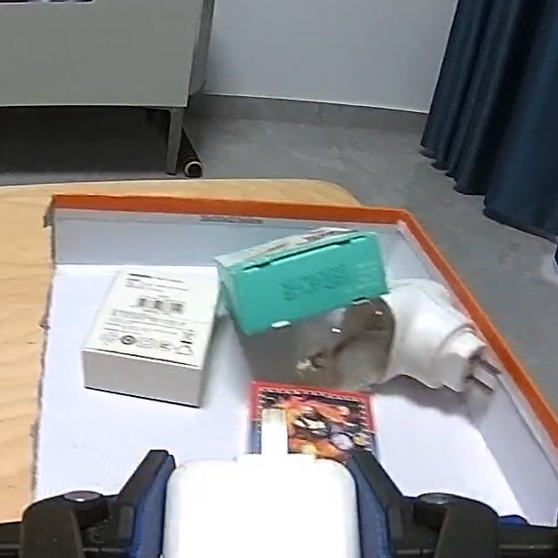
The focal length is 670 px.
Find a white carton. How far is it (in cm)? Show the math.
Location: (153, 335)
Opposite edges: (95, 318), (210, 338)
Size in pixels = √((210 - 95)² + (338 - 318)²) = 117 px
Actual size ≈ 5.8 cm
Distance from the camera = focal length · actual size / size in pixels = 670 · 5.8 / 117 = 33.2 cm
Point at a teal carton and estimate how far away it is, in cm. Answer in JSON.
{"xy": [305, 281], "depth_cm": 29.5}
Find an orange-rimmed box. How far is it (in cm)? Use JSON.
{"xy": [478, 313], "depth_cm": 34.4}
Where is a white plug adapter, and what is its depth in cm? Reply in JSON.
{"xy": [430, 344], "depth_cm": 32.2}
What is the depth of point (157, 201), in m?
0.392
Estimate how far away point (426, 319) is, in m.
0.325
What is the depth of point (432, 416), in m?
0.340
